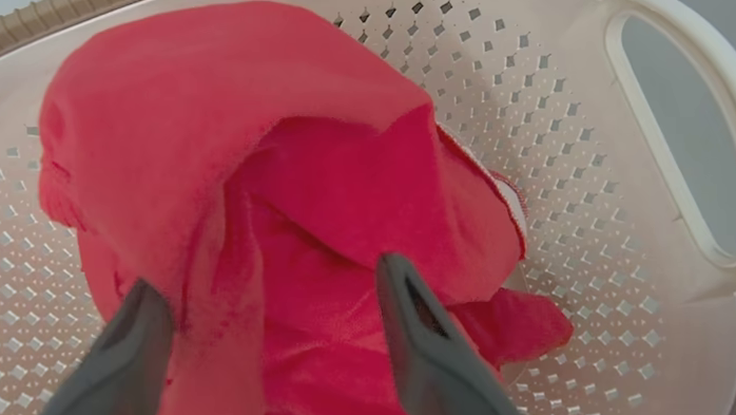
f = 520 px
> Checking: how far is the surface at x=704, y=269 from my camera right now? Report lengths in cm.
About 18.7 cm
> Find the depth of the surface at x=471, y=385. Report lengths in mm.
About 73 mm
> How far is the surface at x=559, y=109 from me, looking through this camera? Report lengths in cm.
About 22.8 cm
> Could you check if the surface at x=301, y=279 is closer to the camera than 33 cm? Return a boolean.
True
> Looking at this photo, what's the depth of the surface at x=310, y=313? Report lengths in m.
About 0.148 m
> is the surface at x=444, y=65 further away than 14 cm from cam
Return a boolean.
True
